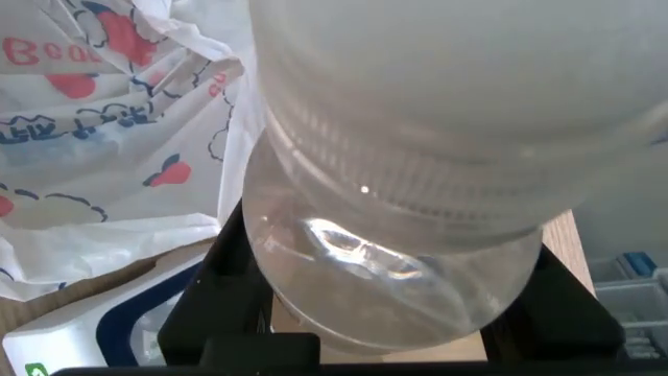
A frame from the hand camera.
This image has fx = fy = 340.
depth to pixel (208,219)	7.6 inches
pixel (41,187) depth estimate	7.2 inches
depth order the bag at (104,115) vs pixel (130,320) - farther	The bag at (104,115)
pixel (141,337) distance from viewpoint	6.8 inches
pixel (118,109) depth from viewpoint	9.3 inches
